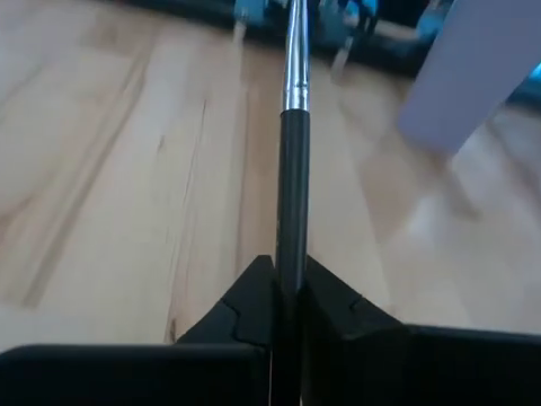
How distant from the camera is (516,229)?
263mm

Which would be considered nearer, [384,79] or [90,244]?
[90,244]

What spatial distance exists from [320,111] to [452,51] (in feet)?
0.330

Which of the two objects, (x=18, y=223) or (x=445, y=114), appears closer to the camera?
(x=18, y=223)

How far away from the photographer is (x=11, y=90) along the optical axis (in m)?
0.214

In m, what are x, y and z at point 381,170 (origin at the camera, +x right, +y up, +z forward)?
(0.079, 0.023, 0.267)

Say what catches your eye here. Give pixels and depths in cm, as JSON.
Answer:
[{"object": "thin dark paintbrush", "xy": [293, 135], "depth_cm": 9.3}]

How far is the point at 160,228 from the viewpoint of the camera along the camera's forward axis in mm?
174

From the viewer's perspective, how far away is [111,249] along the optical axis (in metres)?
0.157

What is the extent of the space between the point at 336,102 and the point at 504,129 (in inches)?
7.53

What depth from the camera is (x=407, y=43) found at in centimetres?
40.4

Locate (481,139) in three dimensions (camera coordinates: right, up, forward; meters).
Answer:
(0.197, 0.059, 0.355)

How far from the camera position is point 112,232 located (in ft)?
0.537

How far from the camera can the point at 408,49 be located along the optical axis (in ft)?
1.314

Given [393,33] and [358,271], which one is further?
[393,33]

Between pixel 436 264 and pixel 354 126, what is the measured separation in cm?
13.4

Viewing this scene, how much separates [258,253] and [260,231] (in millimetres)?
14

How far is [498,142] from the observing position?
0.361 meters
